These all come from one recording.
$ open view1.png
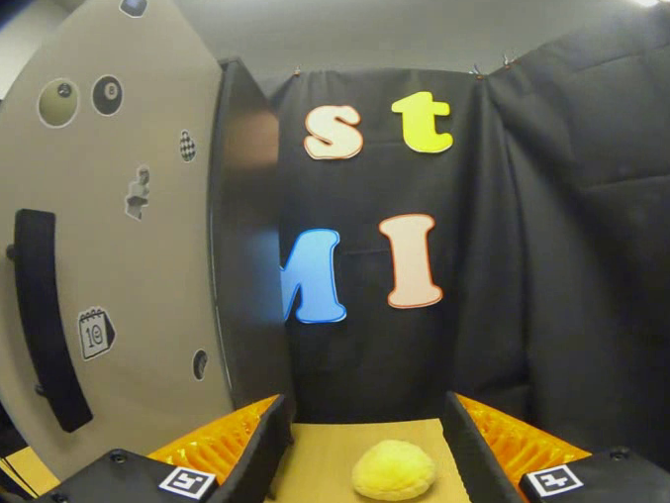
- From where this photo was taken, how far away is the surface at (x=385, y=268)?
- roughly 35.0 inches
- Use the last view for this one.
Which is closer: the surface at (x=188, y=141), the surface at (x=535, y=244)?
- the surface at (x=188, y=141)
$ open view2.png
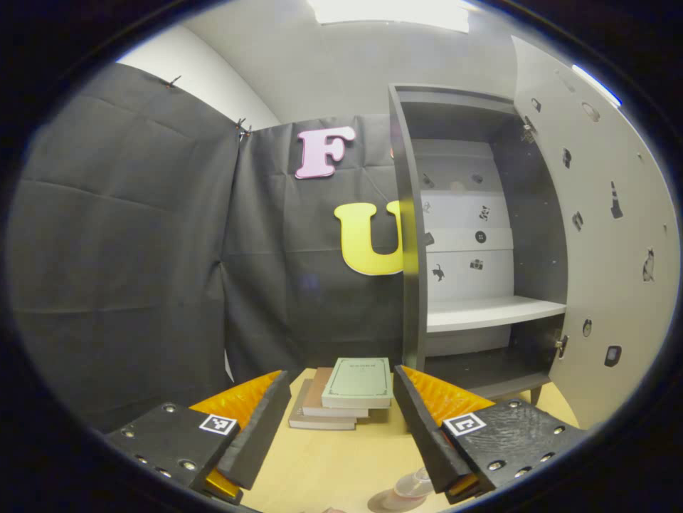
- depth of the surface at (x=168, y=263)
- roughly 26.7 inches
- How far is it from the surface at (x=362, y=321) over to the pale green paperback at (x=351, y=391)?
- roughly 15.0 inches
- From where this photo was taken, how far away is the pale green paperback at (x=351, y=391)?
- roughly 19.9 inches
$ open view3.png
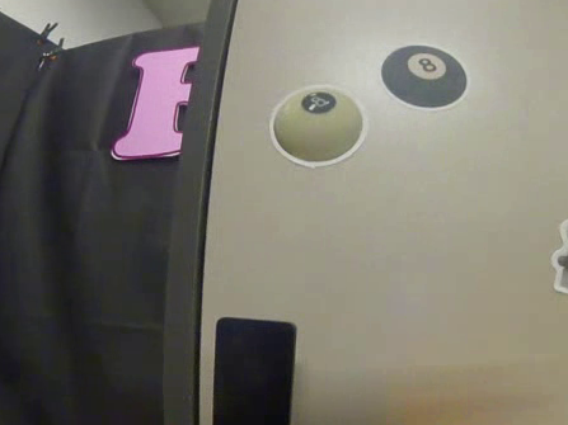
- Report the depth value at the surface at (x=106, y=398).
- roughly 24.1 inches
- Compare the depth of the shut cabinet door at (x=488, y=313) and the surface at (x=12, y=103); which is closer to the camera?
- the shut cabinet door at (x=488, y=313)
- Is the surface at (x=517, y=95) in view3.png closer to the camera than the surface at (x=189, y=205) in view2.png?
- yes
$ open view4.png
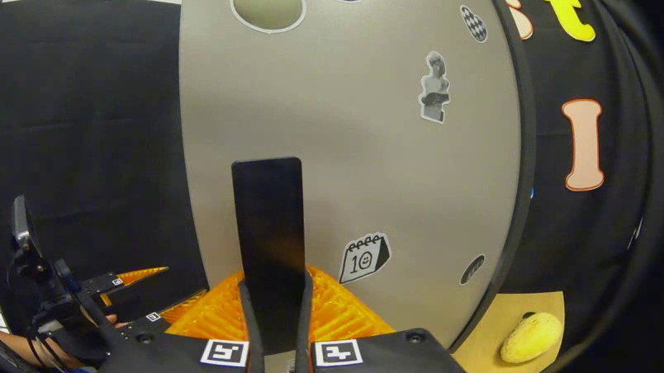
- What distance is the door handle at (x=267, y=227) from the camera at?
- roughly 4.6 inches
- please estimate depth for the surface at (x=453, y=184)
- roughly 8.6 inches
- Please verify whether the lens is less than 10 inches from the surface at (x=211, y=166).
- yes
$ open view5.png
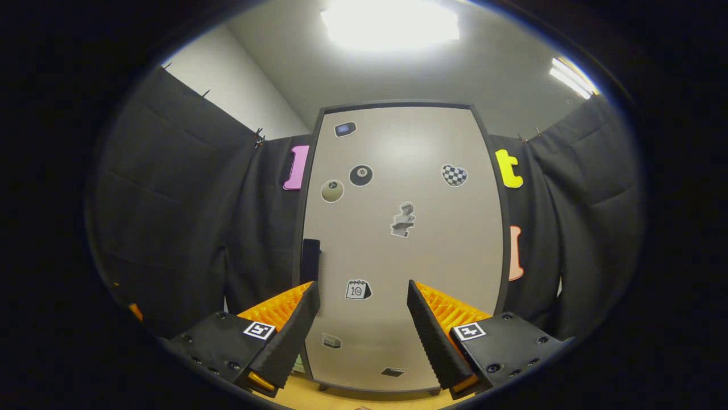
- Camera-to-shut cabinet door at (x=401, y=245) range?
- roughly 10.8 inches
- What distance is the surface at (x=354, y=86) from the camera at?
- roughly 65.3 inches
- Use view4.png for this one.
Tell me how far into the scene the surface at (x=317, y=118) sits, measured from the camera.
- roughly 5.9 inches
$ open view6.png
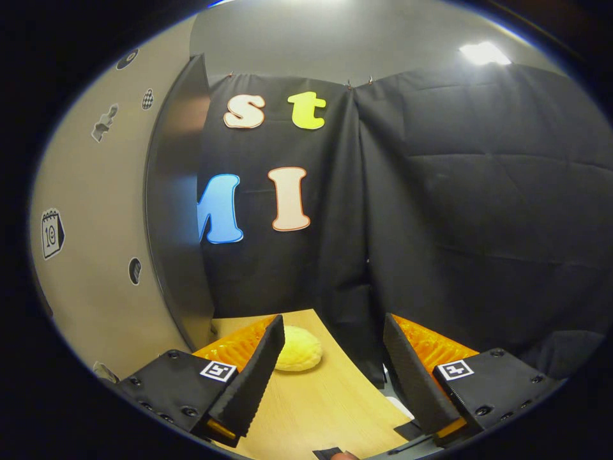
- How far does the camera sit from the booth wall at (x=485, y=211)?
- roughly 18.2 inches
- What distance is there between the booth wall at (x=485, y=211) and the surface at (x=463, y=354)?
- roughly 25.3 inches
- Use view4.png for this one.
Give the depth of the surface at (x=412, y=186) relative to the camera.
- roughly 7.7 inches
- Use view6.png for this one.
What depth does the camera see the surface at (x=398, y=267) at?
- roughly 28.5 inches
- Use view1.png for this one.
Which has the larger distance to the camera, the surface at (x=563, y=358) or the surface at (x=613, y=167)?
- the surface at (x=563, y=358)
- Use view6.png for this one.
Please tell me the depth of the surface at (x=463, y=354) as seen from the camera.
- roughly 2.5 inches
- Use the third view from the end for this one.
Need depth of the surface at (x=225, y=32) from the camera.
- roughly 4.6 inches
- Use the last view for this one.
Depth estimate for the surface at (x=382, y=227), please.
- roughly 30.2 inches
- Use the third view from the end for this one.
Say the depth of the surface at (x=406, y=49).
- roughly 6.8 inches
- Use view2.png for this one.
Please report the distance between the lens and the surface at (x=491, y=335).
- roughly 23.2 inches
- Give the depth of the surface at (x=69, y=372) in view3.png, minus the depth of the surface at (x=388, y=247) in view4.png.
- 17.3 inches
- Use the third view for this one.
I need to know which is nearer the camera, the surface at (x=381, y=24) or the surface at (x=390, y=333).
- the surface at (x=390, y=333)
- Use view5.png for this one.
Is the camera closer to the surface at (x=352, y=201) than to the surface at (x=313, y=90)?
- yes
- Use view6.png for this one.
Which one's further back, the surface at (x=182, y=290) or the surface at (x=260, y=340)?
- the surface at (x=182, y=290)
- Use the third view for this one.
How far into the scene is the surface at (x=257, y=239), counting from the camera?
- roughly 6.5 inches
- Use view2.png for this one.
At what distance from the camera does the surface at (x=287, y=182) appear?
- roughly 40.0 inches
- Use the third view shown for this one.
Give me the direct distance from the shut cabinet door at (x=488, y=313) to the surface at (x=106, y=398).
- roughly 27.7 inches
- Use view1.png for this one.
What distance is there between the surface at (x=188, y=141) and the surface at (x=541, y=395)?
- roughly 39.3 inches
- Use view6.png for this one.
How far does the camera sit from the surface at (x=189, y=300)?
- roughly 15.5 inches
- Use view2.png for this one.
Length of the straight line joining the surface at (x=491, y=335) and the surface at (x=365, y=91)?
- roughly 107.3 inches
